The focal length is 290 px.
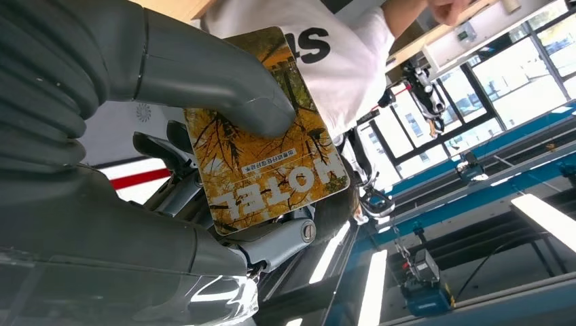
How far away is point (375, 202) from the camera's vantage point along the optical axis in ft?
6.975

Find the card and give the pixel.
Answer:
(267, 142)

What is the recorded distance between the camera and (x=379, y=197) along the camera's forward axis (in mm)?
2125
